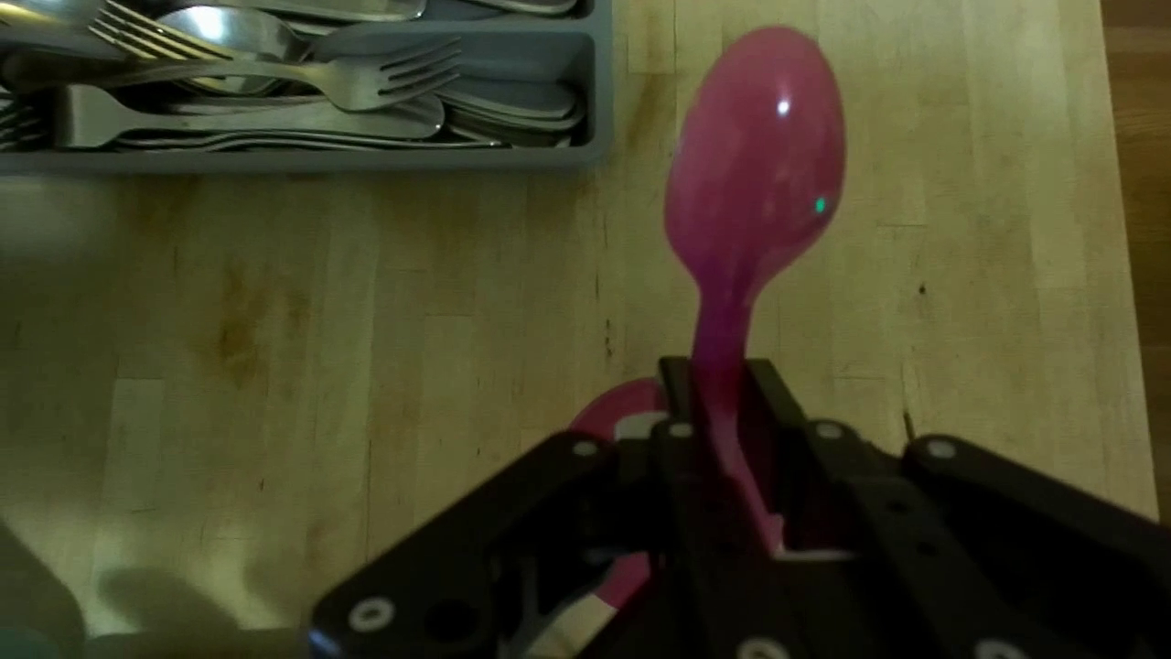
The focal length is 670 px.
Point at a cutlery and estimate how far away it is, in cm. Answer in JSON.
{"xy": [95, 117], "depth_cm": 28.3}
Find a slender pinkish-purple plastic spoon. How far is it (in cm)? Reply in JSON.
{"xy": [757, 167], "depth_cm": 14.4}
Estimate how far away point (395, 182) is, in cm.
32.0
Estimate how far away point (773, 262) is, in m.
0.154
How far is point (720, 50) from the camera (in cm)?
32.7
